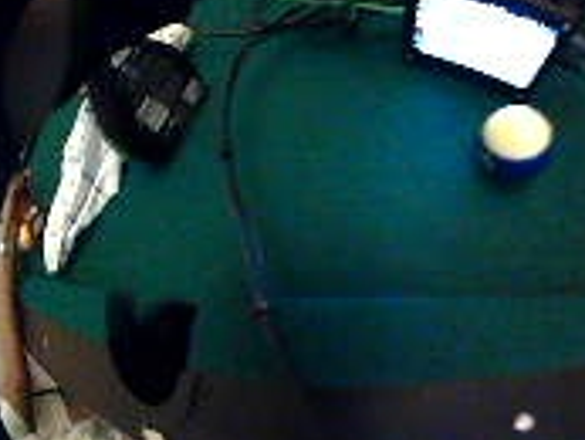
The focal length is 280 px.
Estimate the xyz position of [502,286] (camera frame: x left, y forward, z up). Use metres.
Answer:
(-0.146, 0.152, -0.046)

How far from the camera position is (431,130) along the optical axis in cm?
20.1

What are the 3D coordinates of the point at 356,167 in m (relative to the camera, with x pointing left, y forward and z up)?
(-0.049, 0.212, 0.042)

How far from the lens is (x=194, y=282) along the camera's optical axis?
234 millimetres

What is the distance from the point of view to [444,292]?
6.55 inches

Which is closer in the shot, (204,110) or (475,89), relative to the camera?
(475,89)

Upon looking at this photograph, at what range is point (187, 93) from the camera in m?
0.279

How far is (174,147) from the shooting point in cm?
29.2

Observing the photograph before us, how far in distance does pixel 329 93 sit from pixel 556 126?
8.62 inches

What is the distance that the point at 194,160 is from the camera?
274mm

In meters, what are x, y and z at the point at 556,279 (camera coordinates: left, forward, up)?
(-0.194, 0.137, -0.042)

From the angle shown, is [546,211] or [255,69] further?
[255,69]

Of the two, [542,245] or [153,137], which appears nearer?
[542,245]

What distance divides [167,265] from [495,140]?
28.8 centimetres

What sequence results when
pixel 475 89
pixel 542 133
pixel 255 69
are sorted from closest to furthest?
pixel 542 133 < pixel 475 89 < pixel 255 69

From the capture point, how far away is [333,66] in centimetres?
25.0

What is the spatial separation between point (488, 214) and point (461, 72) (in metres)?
0.138

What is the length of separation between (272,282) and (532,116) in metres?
0.225

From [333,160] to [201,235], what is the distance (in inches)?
5.16

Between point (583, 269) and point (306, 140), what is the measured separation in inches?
10.22

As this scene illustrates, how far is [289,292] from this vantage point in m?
0.204

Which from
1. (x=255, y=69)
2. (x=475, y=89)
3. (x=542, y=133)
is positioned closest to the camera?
(x=542, y=133)

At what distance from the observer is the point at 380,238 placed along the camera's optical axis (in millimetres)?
192
